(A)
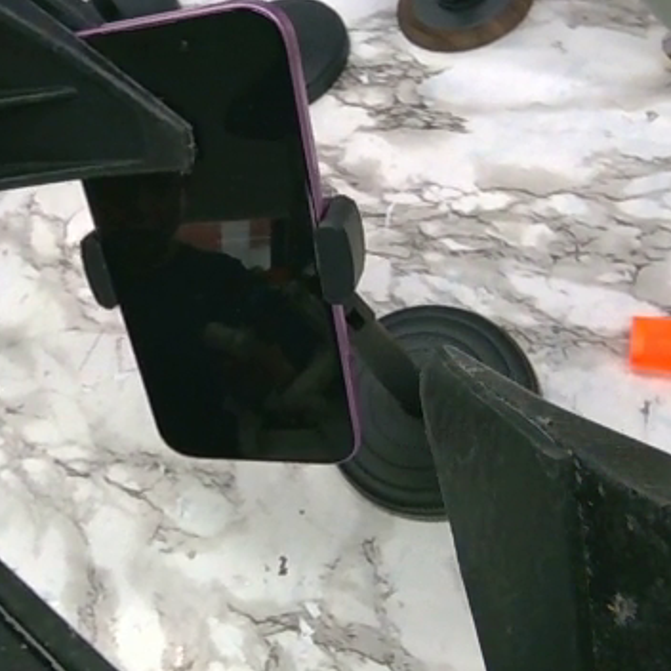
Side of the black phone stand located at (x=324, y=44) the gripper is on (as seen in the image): left
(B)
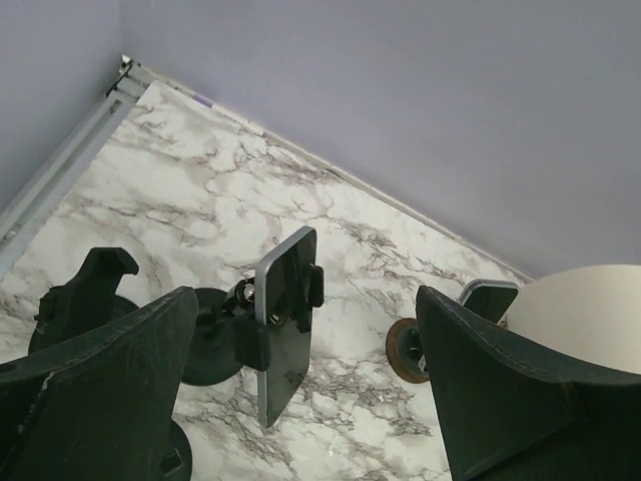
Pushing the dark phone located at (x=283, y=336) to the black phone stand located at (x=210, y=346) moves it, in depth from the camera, farther
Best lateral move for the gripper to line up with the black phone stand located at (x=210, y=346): left.
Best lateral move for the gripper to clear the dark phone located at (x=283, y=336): right.
